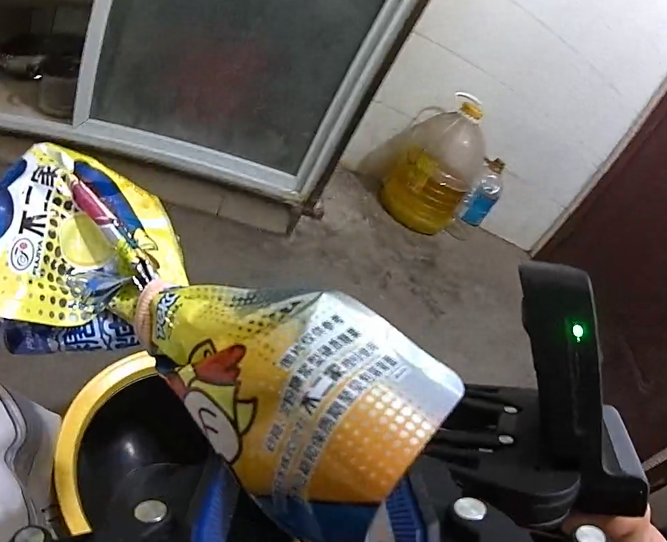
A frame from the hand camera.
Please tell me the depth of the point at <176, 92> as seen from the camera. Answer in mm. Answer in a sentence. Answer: The distance between the lens and the point at <176, 92> is 838 mm.
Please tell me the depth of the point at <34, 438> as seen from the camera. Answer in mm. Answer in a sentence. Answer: The distance between the lens and the point at <34, 438> is 186 mm.
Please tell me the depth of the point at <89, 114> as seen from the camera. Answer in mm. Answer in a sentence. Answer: The distance between the lens and the point at <89, 114> is 829 mm.
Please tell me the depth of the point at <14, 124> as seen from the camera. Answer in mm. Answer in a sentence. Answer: The distance between the lens and the point at <14, 124> is 776 mm.
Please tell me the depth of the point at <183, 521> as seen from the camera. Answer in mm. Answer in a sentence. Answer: The distance between the lens and the point at <183, 521> is 65 mm.
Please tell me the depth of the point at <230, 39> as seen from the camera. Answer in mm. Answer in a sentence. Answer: The distance between the lens and the point at <230, 39> is 766 mm.
